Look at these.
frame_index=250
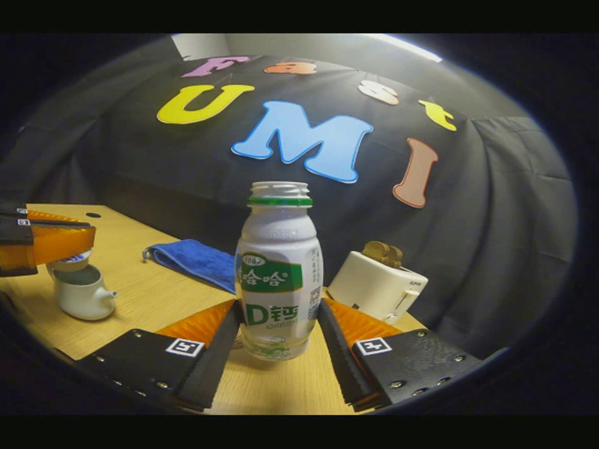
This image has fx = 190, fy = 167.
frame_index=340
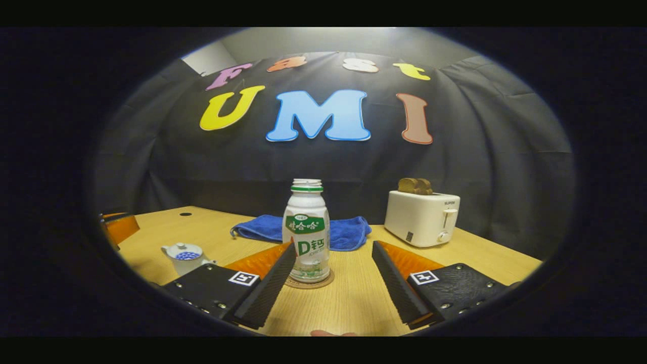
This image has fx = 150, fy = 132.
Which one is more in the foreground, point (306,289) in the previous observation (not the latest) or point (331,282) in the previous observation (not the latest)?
point (306,289) in the previous observation (not the latest)
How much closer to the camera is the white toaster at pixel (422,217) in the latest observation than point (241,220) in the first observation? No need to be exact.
212 millimetres
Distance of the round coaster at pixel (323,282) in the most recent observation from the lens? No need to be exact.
~198 millimetres
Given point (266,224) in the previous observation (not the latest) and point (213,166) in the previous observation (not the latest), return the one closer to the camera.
point (266,224) in the previous observation (not the latest)
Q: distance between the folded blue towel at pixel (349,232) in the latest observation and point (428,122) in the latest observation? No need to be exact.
~565 millimetres
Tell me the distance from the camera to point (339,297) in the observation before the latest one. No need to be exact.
~450 millimetres
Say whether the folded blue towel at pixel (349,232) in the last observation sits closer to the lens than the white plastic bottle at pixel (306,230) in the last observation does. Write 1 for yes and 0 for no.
0
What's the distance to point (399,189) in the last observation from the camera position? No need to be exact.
~441 millimetres
